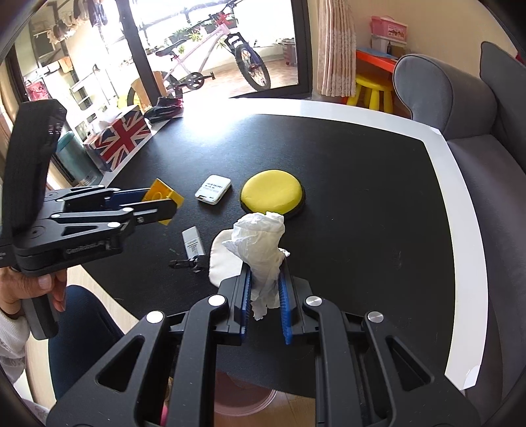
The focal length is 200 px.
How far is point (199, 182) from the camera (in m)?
0.306
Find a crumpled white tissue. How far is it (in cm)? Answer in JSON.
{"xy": [261, 245], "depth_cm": 10.1}
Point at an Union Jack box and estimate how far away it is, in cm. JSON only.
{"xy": [122, 138], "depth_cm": 38.8}
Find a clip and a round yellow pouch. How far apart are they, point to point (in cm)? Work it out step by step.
Clip: at (198, 263), depth ≈ 20.6 cm
Round yellow pouch: at (271, 194), depth ≈ 23.2 cm
Gap across the image ≈ 11.0 cm
Depth gap = 23.2 - 20.6 = 2.6 cm
Total distance = √(gap across the image² + depth gap²) = √(11.0² + 2.6²) = 11.3 cm
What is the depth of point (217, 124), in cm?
41.4
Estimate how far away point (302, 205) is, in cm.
23.4
